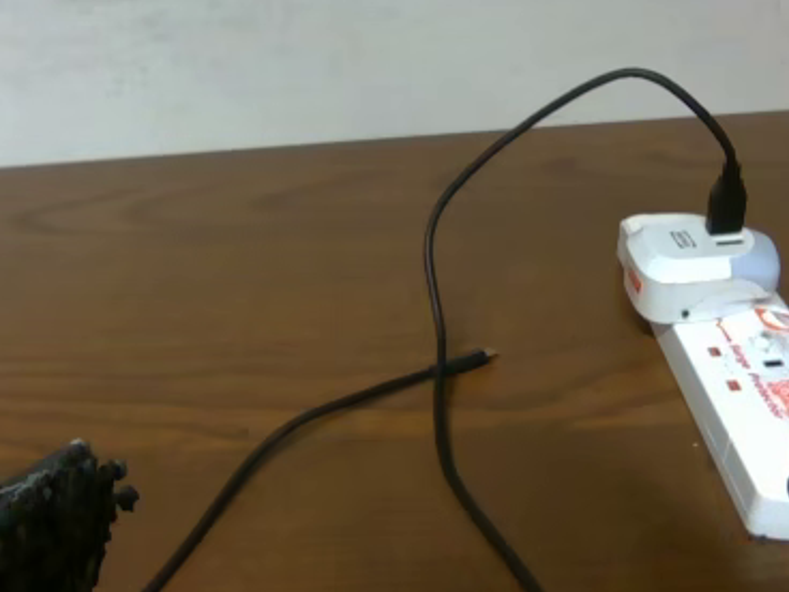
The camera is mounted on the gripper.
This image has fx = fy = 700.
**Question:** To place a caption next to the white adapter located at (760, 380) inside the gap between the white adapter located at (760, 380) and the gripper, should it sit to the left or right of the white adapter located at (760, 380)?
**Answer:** left

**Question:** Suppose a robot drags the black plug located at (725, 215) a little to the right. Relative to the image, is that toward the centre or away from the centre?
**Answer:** away from the centre

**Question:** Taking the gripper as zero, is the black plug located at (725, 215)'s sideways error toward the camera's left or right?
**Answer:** right

